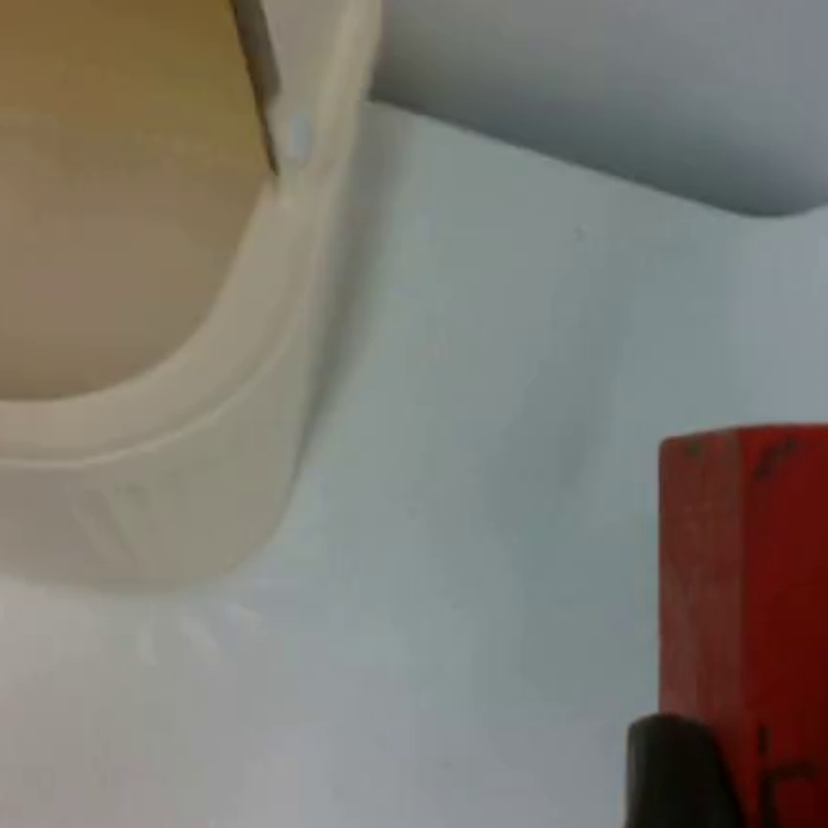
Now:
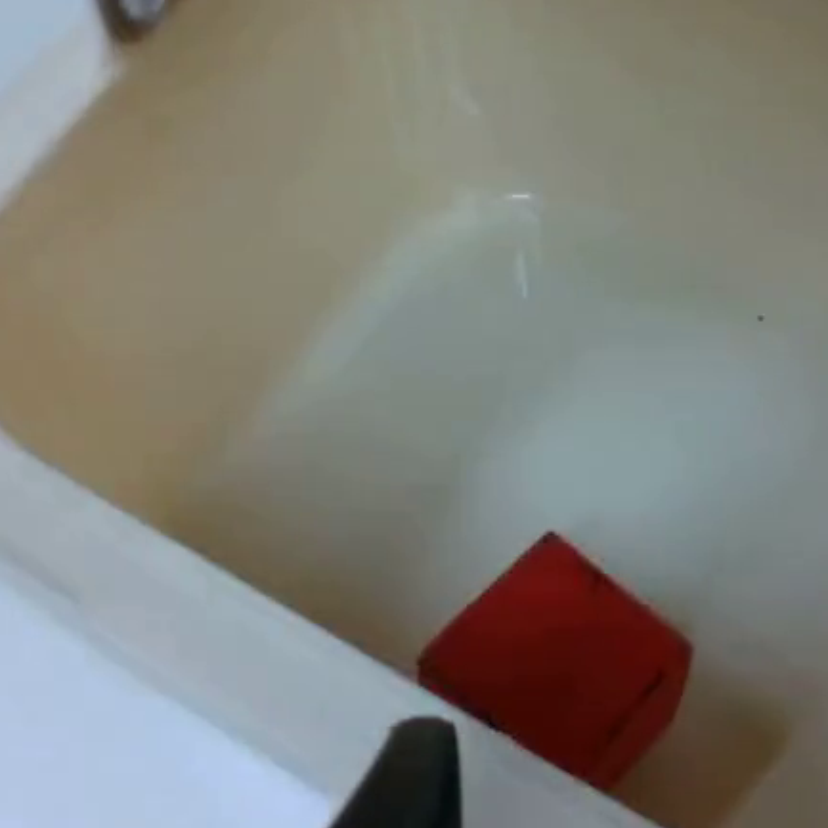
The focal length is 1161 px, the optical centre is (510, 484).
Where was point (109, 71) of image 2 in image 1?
out of view
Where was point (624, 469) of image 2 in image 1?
out of view
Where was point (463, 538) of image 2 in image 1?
out of view
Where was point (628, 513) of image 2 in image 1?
out of view
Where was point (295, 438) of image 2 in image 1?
out of view
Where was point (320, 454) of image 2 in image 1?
out of view
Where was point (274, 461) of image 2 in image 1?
out of view
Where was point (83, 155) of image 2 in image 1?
out of view
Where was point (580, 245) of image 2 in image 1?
out of view
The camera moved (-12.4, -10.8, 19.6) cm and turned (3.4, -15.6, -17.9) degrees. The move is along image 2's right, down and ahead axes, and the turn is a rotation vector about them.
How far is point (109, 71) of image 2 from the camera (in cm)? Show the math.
In image 1: out of view, so can't triangulate
Estimated depth: about 26.3 cm
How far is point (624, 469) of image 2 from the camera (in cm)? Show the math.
In image 1: out of view, so can't triangulate
Estimated depth: about 36.6 cm
